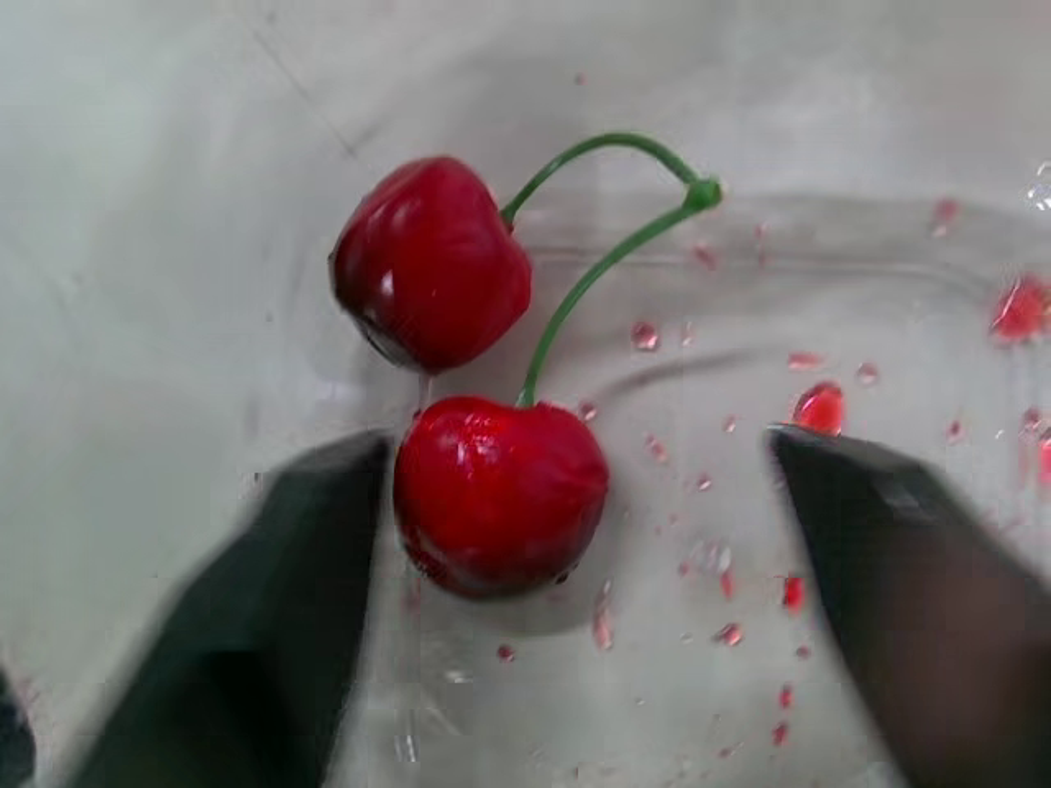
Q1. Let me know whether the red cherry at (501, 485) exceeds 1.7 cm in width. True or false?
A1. true

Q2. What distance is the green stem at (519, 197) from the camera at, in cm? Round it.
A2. That's 12 cm.

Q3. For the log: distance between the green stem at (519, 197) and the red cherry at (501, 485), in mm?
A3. Roughly 54 mm in a straight line.

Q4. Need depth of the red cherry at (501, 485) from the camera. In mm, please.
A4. It's 89 mm away.

